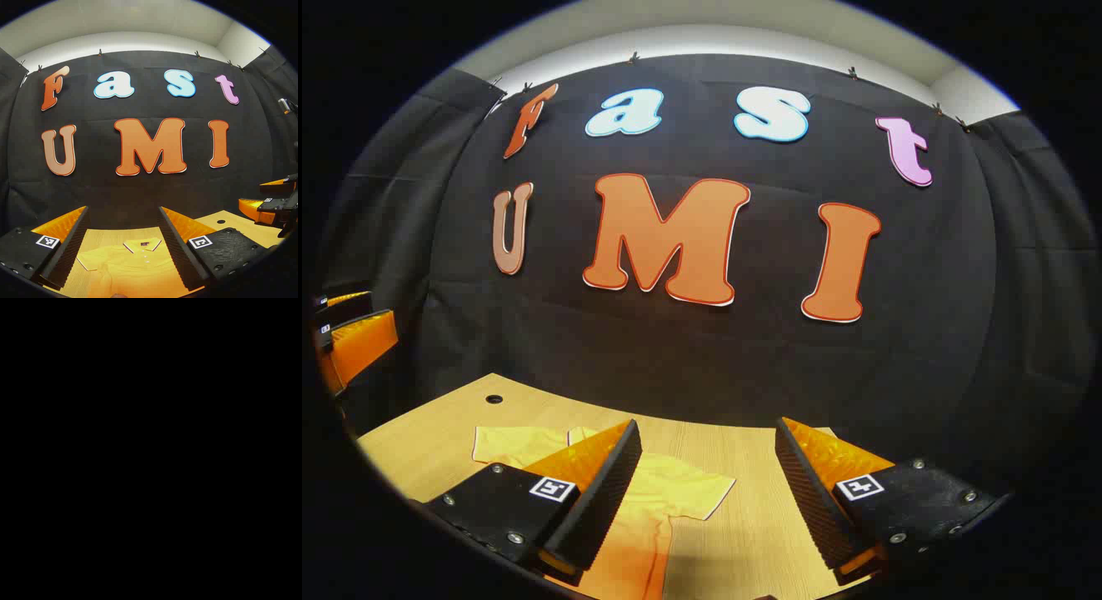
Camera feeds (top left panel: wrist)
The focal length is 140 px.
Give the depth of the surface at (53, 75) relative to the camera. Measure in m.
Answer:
0.585 metres.
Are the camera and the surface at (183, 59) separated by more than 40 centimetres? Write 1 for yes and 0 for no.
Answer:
1
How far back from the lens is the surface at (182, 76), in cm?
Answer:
75.8 centimetres.
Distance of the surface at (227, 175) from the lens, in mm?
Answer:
763 millimetres.
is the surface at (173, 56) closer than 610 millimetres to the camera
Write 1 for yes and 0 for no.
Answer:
0
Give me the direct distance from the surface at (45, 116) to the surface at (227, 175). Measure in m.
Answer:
1.204 metres.
